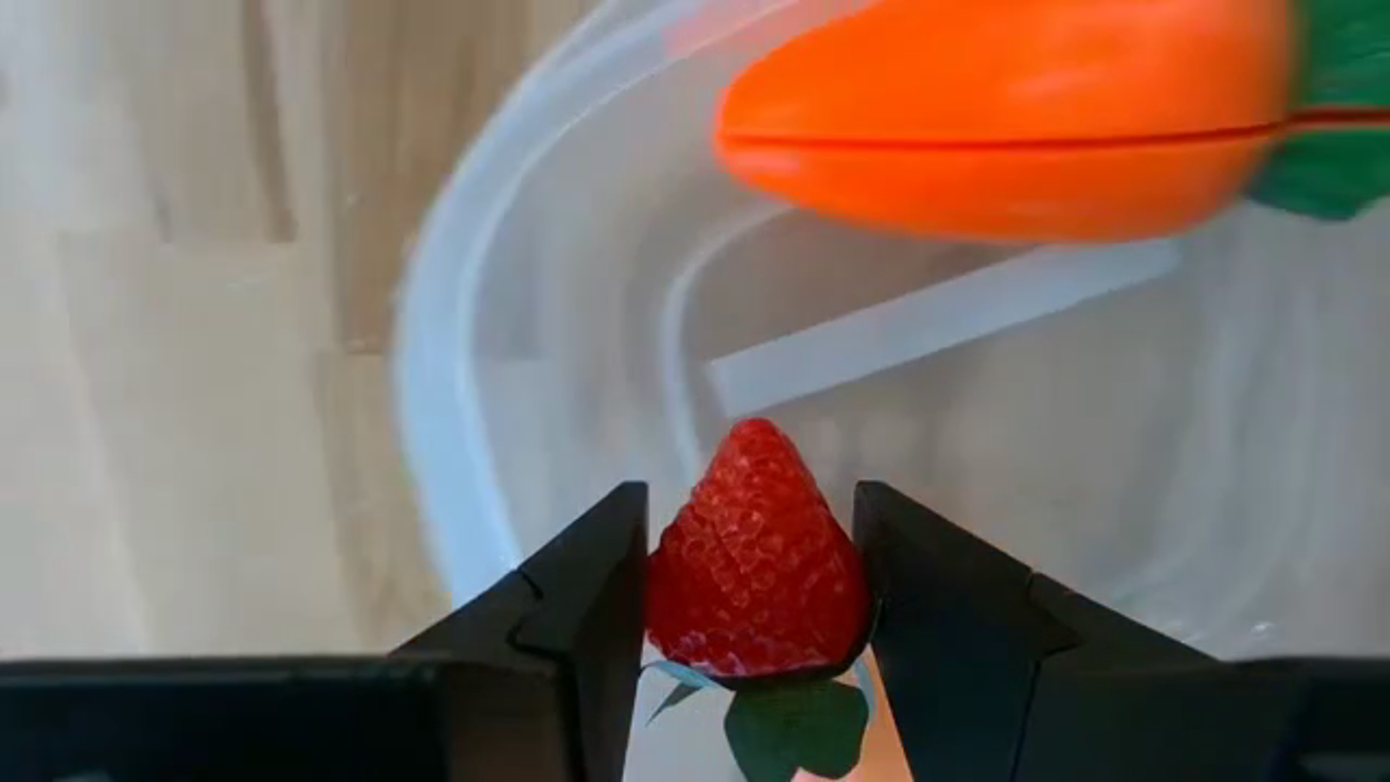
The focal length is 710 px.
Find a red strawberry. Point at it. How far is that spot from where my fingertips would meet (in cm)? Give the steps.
Where the fingertips would meet: at (765, 520), depth ≈ 11.0 cm
Red strawberry: at (754, 572), depth ≈ 8.6 cm
Ahead = object depth − fingertip depth = 8.6 − 11.0 = -2.4 cm
Right of the fingertips ≈ -0.3 cm
Down from the fingertips ≈ 0.2 cm
Straight-line distance = √(ahead² + right² + down²) = √((-2.4)² + (-0.3)² + 0.2²) = 2.4 cm
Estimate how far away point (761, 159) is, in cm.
9.3
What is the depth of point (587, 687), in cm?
6.3
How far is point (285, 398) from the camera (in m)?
0.136
